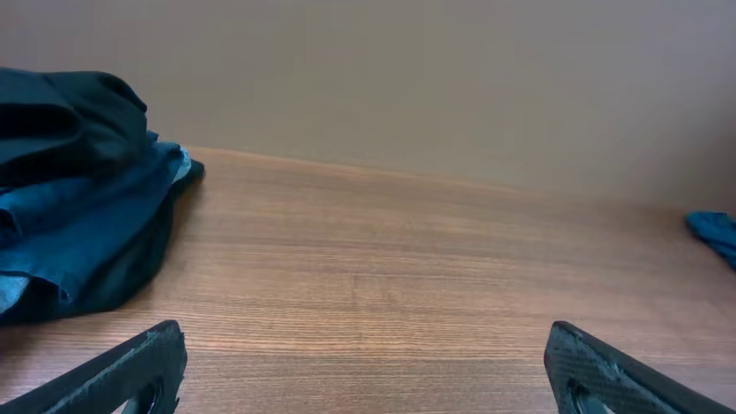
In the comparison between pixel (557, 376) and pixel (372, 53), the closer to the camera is pixel (557, 376).
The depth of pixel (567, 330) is 8.7 centimetres.
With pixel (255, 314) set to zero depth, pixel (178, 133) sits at 25.4 centimetres.
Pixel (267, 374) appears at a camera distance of 27.5 centimetres.
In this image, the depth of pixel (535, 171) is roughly 69.1 centimetres.
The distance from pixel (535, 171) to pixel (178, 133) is 61.6 centimetres.
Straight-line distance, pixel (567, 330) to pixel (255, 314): 28.2 centimetres.
